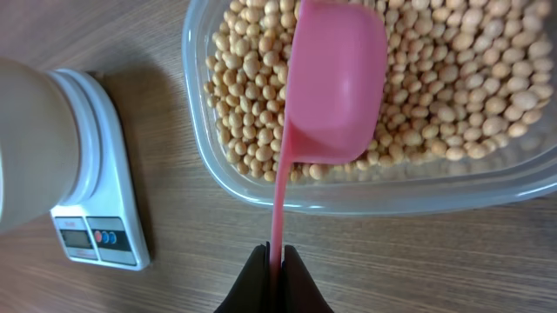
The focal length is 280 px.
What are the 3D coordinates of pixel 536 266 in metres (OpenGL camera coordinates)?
(0.133, -0.056, -0.143)

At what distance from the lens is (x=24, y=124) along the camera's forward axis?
212 mm

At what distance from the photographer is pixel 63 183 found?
249 millimetres

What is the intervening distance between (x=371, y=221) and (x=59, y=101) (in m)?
0.276

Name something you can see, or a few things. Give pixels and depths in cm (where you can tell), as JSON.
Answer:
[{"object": "beans", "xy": [452, 96], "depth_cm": 11.9}, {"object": "pink scoop", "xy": [335, 87], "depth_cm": 9.9}, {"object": "clear plastic container", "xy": [392, 199]}]

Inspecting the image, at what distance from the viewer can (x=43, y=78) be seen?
249 millimetres

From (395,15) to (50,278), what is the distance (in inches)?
21.79

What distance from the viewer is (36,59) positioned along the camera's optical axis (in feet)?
1.182

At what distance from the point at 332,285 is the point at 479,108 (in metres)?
0.146

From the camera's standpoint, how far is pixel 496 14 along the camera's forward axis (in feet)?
0.354

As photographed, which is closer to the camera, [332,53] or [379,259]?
[332,53]

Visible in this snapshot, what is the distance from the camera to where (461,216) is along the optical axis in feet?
0.512

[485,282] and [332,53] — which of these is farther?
[485,282]

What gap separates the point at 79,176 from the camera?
0.265 metres

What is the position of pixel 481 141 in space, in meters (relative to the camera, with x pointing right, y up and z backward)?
(0.085, 0.006, -0.115)

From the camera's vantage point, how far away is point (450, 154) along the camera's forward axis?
0.118 metres
